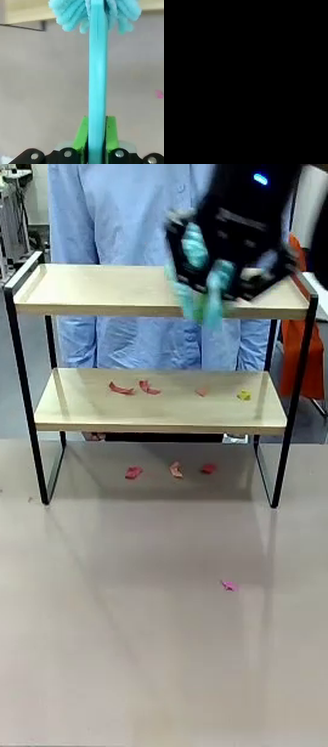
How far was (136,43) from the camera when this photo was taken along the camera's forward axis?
49.5cm

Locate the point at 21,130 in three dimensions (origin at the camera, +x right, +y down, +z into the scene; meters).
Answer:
(-0.186, 0.150, 0.637)

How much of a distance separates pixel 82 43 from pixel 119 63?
105 mm

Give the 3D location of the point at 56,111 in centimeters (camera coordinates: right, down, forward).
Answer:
(-7.0, 8.2, 58.8)

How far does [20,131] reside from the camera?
0.64m

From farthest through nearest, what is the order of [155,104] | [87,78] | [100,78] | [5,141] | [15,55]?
[5,141], [15,55], [87,78], [155,104], [100,78]

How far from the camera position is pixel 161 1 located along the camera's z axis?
31.5cm

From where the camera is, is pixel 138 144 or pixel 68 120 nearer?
pixel 138 144

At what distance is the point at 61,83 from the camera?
1.870 ft

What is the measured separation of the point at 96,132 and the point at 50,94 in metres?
0.48

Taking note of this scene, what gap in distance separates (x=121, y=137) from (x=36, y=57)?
0.31 m

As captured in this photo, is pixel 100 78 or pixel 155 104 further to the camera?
pixel 155 104

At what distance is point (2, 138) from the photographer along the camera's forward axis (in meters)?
0.67

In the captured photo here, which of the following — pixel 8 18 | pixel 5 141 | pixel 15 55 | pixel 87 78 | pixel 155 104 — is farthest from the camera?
pixel 5 141

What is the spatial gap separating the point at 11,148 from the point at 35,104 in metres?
0.20

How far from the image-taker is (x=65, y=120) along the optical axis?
1.917 feet

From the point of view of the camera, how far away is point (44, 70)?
579 millimetres

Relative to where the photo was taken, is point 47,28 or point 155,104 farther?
point 47,28

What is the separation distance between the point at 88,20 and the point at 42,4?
27.0 cm

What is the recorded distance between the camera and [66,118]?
1.912ft

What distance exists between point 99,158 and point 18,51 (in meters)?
0.53

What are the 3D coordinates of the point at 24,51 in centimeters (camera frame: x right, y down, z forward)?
(-16.1, -8.5, 58.9)

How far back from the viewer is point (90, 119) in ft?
0.39
